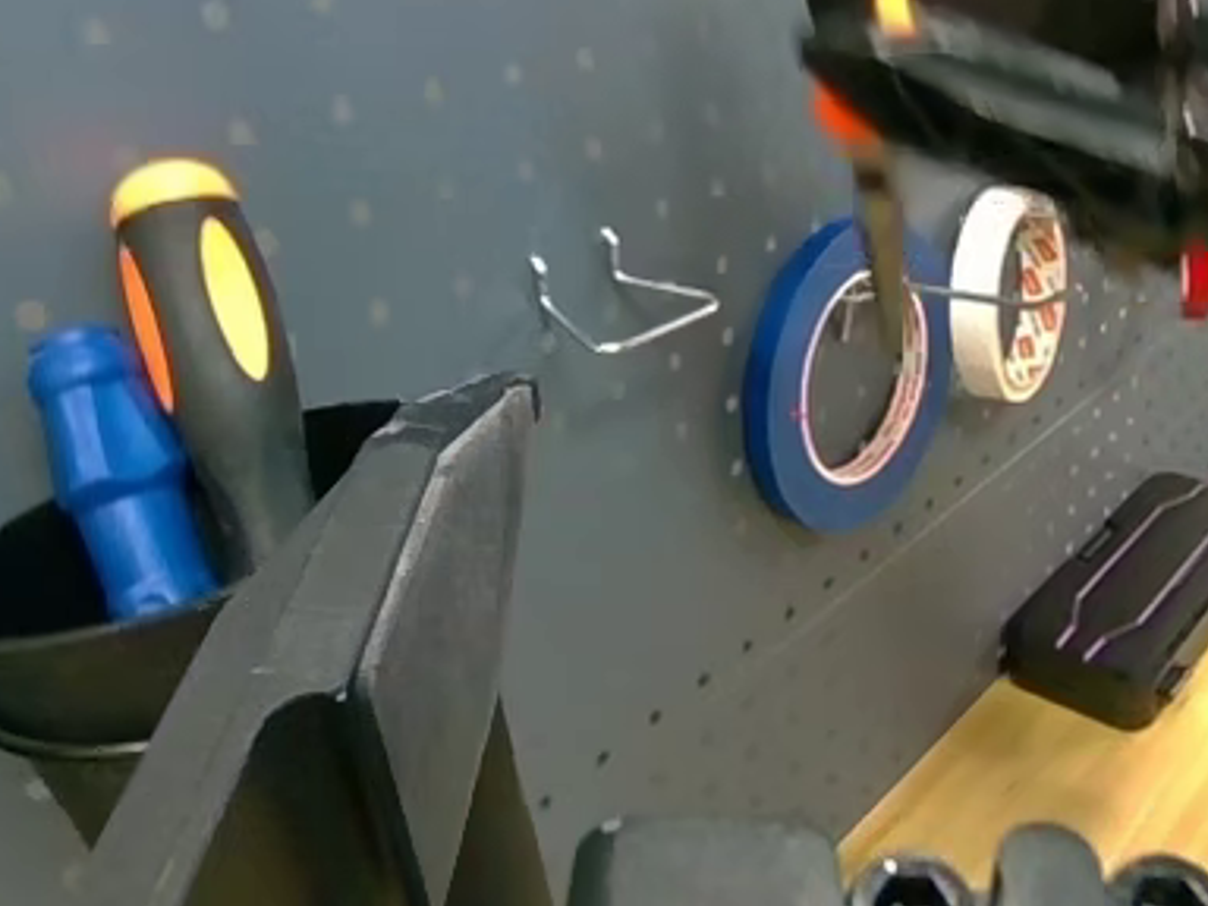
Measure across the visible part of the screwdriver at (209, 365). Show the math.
Real size ≈ 2.4 cm
Edges: (153, 384), (284, 340)
Size in pixels = sqrt((284 - 153)^2 + (384 - 340)^2) = 138 px
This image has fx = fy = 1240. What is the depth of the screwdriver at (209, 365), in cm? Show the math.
Distance = focal length * real size / size in pixels = 1240 * 2.4 / 138 = 21.6 cm
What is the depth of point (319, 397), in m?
0.289
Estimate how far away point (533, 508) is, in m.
0.352
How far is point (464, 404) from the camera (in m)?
0.112
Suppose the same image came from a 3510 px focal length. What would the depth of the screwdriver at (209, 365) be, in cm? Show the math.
Distance = focal length * real size / size in pixels = 3510 * 2.4 / 138 = 61.0 cm
